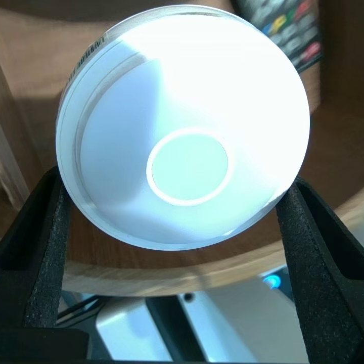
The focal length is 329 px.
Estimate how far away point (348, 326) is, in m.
0.068
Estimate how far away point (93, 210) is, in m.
0.106
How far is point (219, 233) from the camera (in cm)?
11.3
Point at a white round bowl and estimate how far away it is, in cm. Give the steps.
Pixel: (182, 126)
Edges: (95, 225), (263, 34)
Span in pixels = √((263 − 95)² + (225 − 34)²) = 254 px
True span ≈ 7.5 cm
Distance = focal length × true span / span in pixels = 329 × 7.5 / 254 = 9.7 cm
